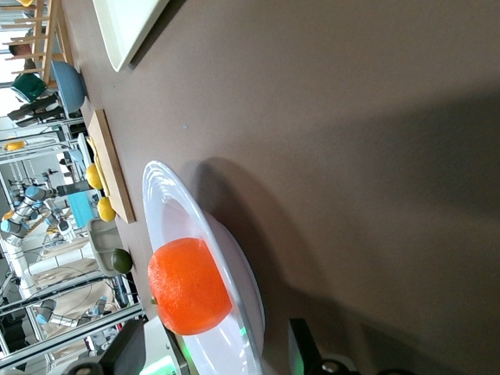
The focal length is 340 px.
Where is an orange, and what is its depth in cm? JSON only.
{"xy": [187, 285], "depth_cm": 22.8}
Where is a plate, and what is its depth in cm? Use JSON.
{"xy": [225, 353], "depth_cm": 28.9}
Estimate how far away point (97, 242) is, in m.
2.06
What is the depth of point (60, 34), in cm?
87.5
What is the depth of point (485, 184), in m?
0.08
